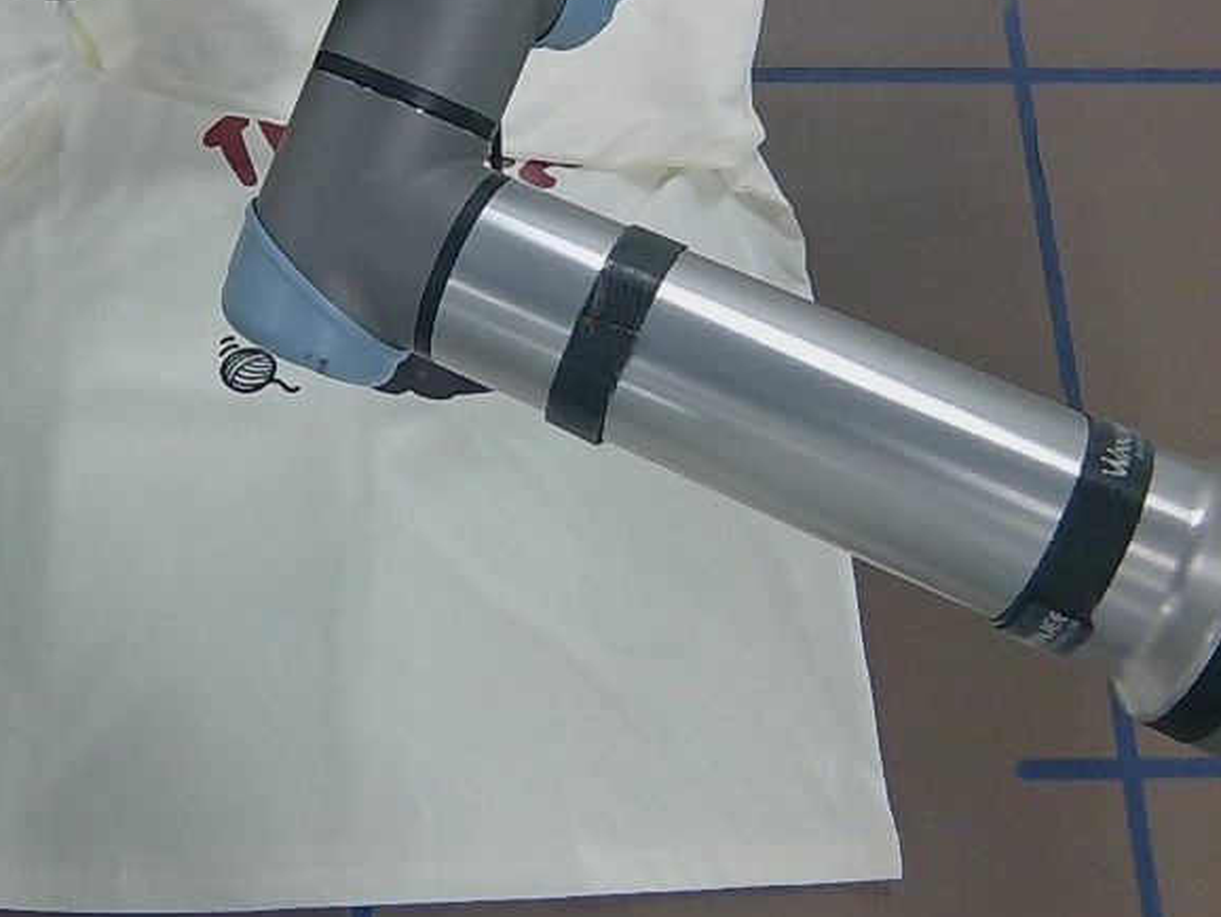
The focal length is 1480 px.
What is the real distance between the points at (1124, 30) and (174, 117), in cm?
58.9
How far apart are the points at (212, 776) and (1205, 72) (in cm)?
71.5
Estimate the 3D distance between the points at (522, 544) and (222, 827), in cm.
21.1
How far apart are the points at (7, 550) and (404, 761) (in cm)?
23.8
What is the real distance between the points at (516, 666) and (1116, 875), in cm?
31.5
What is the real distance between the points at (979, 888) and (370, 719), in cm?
31.6
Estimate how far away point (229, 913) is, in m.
0.73
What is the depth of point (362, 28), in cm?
53.4
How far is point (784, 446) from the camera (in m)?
0.49
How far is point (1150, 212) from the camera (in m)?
0.87
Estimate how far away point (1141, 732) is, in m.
0.77
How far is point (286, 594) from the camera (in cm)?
78.3
